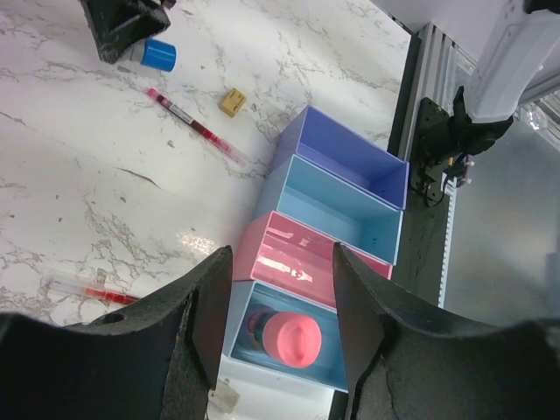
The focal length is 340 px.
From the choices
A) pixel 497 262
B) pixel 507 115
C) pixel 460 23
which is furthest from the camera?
pixel 460 23

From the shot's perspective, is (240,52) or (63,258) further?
(240,52)

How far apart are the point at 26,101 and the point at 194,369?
37.6 cm

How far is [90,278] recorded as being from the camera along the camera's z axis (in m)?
0.329

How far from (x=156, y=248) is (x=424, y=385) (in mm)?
347

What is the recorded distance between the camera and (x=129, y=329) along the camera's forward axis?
6.3 cm

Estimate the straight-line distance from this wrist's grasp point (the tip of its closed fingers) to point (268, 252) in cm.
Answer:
27.3

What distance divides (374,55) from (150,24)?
0.443 m

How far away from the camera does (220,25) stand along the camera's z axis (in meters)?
0.471

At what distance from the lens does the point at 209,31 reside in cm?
45.9

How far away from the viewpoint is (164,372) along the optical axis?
67 millimetres

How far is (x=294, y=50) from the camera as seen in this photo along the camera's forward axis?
20.62 inches

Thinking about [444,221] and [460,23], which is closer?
[444,221]

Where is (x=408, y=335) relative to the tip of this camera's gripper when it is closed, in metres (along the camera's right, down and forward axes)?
(0.023, 0.003, -0.089)

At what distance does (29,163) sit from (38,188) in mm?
27

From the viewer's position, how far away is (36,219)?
321 mm

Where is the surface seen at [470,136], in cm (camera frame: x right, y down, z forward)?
(27.4, -11.1, 50.3)

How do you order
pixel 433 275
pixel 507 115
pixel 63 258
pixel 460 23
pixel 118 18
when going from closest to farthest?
pixel 118 18 < pixel 63 258 < pixel 507 115 < pixel 433 275 < pixel 460 23

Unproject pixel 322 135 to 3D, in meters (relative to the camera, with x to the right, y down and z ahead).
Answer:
(0.050, -0.101, 0.457)

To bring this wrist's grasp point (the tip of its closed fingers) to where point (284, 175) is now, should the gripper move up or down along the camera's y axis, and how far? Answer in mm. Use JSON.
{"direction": "up", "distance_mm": 58}

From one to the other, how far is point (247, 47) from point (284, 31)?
0.263ft

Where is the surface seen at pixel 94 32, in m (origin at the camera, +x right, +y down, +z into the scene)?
(-0.157, -0.148, 0.281)

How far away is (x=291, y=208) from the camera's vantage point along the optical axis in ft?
1.474

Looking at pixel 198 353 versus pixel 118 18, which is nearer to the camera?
pixel 198 353

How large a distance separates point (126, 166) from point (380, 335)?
0.358 m

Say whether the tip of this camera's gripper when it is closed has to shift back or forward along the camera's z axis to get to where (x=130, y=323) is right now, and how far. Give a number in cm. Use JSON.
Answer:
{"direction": "back", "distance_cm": 7.9}

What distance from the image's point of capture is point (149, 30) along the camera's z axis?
0.290m
